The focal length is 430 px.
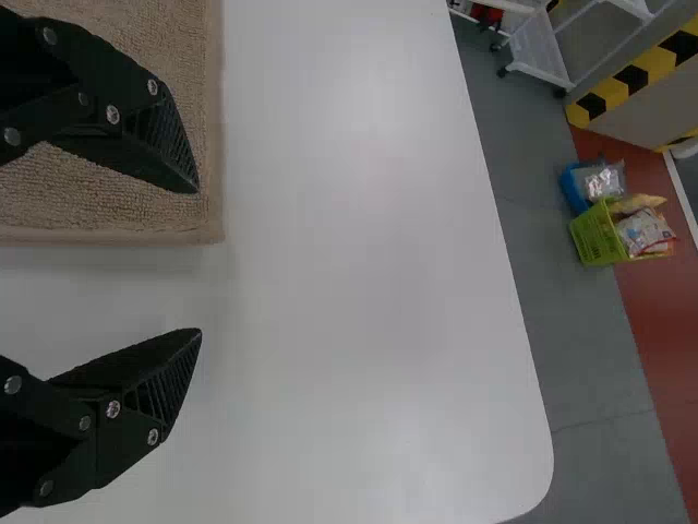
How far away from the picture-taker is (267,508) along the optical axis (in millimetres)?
198

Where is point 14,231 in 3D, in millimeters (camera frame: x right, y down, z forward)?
(-147, -12, 185)

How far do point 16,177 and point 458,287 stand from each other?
0.25 metres

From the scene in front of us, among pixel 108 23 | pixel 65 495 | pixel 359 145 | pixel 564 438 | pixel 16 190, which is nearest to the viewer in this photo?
pixel 65 495

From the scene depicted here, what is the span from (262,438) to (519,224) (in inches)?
62.96

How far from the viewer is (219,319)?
0.708 feet

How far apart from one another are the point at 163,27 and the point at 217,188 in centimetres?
10.6

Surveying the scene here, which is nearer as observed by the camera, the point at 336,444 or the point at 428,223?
the point at 336,444

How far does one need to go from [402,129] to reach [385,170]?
45mm

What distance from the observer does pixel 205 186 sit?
230 mm

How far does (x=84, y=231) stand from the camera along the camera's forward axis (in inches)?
7.71

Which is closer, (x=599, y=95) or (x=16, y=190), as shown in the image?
(x=16, y=190)

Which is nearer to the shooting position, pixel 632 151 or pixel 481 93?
pixel 481 93

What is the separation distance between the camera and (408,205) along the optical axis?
0.30m

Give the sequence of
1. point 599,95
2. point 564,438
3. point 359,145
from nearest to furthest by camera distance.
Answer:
point 359,145 → point 564,438 → point 599,95

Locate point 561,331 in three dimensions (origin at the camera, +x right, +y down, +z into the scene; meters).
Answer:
(0.753, 0.262, 1.555)

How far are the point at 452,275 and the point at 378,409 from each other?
0.11 m

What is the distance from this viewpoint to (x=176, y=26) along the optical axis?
25.4 cm

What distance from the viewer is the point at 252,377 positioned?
21.4cm

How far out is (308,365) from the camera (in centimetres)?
23.0

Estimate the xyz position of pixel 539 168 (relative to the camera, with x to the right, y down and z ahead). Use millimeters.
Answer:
(790, -388, 1825)

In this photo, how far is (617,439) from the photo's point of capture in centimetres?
151.2

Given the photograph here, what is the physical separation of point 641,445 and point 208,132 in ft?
6.23
